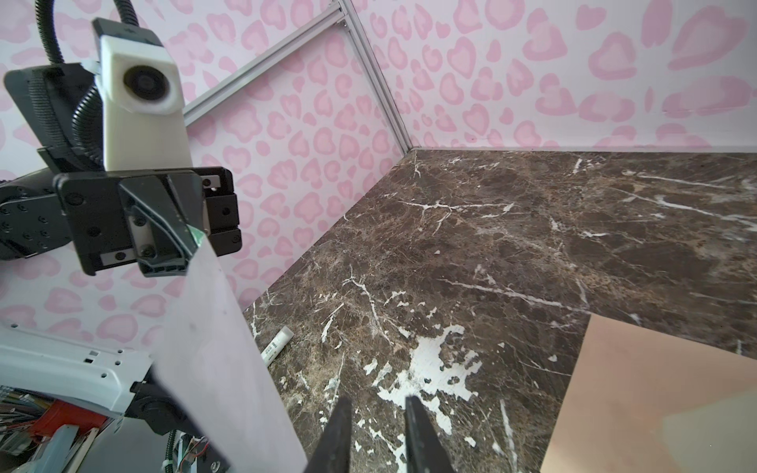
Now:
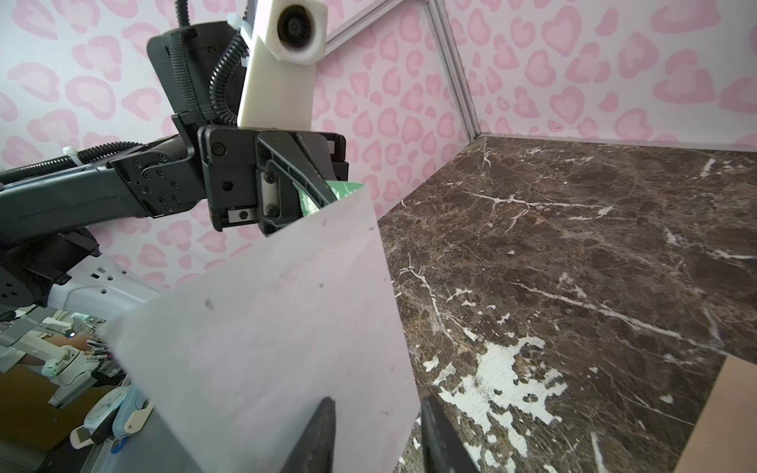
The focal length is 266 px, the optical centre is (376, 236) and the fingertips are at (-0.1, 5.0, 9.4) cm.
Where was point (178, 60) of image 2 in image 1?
[39, 98]
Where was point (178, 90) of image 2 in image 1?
[41, 126]
